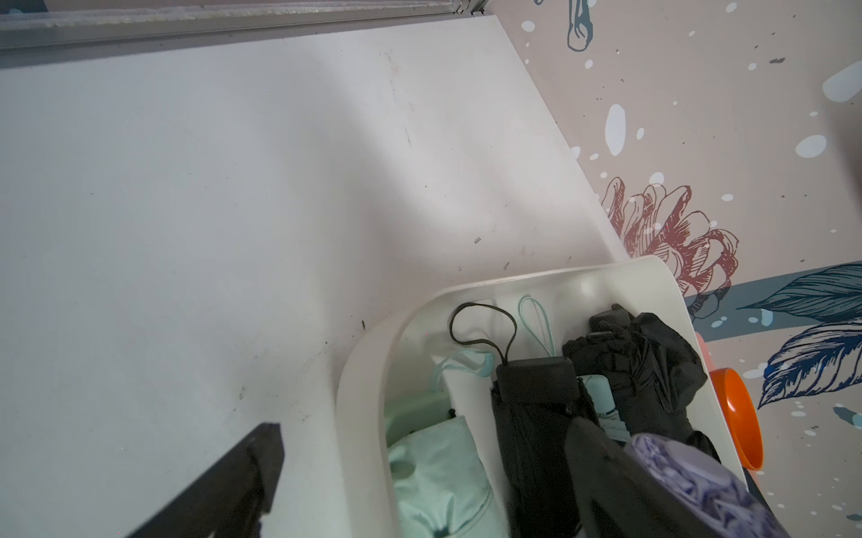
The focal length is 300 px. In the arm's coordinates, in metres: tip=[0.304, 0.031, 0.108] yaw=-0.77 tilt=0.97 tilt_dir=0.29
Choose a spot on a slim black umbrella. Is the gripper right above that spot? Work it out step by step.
Slim black umbrella: pixel (537, 419)
Going straight down, the gripper lands at: (325, 408)
Gap right in the picture ≈ 0.135 m
Gap up in the picture ≈ -0.011 m
Picture right, in the arm's axes = (cos(yaw), sin(yaw)) = (cos(-0.77), sin(-0.77)) = (0.718, -0.696)
Picture up, in the arm's axes = (-sin(yaw), cos(yaw)) = (0.696, 0.718)
Move = gap right · picture right + gap up · picture up = 0.135 · (0.718, -0.696) + (-0.011) · (0.696, 0.718) = (0.089, -0.102) m
Goal = tip + move = (0.304, 0.031) + (0.089, -0.102) = (0.393, -0.071) m
Distance to move = √(0.089² + (-0.102)²) = 0.135 m
Lined up (within 0.02 m)? 0.135 ≥ 0.02, so no
